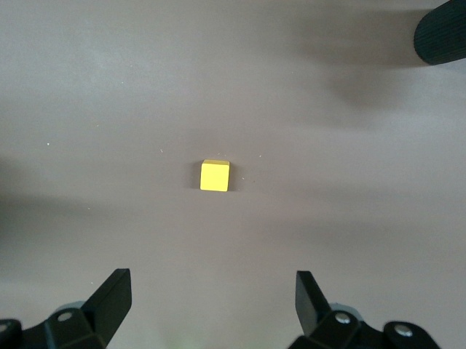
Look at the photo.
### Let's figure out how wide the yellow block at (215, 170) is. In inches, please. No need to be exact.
2 in

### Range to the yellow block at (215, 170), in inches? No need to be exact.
20 in

